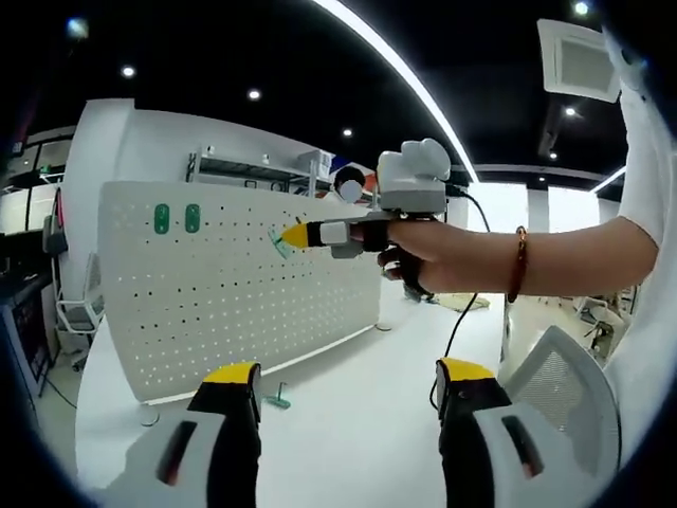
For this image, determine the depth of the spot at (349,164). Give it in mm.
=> The depth is 4219 mm.
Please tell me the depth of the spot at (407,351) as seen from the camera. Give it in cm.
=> About 53.7 cm from the camera.
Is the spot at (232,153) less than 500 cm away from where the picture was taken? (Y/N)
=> Y
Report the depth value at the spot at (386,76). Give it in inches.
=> It's 79.5 in away.
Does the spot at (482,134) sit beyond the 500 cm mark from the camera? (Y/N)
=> N
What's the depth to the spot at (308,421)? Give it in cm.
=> Maybe 28.9 cm.
